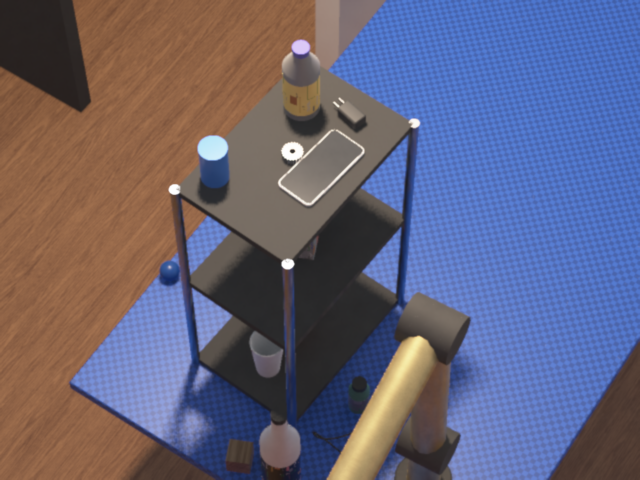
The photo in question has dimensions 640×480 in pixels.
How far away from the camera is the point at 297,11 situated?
487.8 centimetres

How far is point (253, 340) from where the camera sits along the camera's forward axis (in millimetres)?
3493

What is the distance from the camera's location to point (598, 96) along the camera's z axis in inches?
155.19

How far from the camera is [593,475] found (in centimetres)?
415.0

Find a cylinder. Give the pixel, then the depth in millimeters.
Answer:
(213, 161), 2981 millimeters

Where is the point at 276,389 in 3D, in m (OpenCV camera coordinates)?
(-0.087, 0.300, 3.538)

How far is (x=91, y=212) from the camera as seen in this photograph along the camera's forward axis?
4531 mm

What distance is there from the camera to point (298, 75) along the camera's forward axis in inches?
118.94

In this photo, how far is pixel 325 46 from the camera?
467.9cm

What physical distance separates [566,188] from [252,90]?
47.34 inches

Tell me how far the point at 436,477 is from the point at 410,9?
1216 millimetres

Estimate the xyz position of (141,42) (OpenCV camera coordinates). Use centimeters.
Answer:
(-48.8, -54.0, 482.0)

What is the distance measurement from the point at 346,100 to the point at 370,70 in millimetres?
842

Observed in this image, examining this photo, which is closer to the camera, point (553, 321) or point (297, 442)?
point (297, 442)

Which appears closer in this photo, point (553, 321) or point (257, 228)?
point (257, 228)

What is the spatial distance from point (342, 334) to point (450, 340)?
2.769ft

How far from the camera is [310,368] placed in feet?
11.690

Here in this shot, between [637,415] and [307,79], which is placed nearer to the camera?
[307,79]

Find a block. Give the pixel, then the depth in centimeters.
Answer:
(239, 456), 342.8 centimeters
